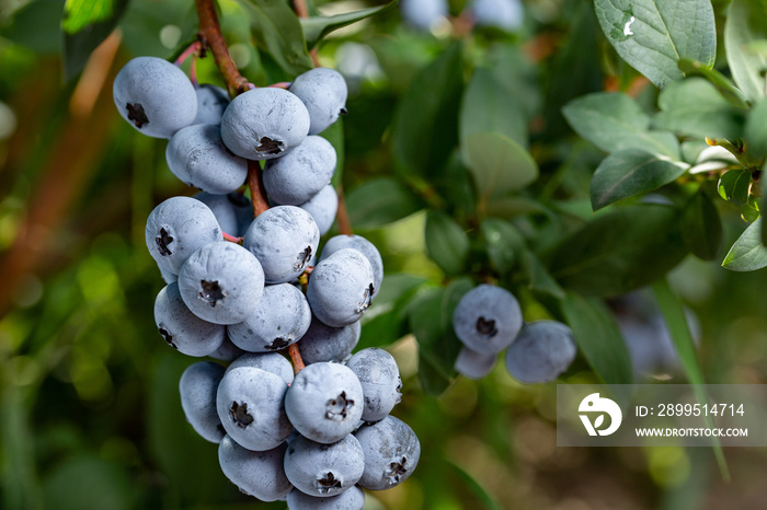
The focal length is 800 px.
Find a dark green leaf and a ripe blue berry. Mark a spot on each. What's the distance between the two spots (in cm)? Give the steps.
Dark green leaf: at (430, 116), depth ≈ 22.0 cm
Ripe blue berry: at (540, 351), depth ≈ 19.1 cm
Offset in the image plane ≈ 6.6 cm
Depth offset = 22.0 - 19.1 = 2.9 cm
Straight-line distance = √(offset in the image plane² + depth offset²) = √(6.6² + 2.9²) = 7.2 cm
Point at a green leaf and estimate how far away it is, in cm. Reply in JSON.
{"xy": [686, 355], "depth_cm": 19.3}
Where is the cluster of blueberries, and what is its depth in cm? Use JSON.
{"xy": [508, 333], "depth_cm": 18.6}
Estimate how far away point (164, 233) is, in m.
0.14
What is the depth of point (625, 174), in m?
0.16
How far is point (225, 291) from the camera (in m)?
0.13
